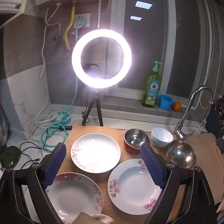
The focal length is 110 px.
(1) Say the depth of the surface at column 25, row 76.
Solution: 34.9 cm
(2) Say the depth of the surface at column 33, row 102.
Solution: 44.5 cm
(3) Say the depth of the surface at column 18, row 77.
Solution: 30.6 cm
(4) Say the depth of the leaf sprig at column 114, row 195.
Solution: 23.1 cm
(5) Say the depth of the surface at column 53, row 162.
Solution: 7.4 cm
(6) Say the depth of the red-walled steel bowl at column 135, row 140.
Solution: 43.0 cm
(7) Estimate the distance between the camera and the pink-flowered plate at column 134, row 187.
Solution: 27.3 cm
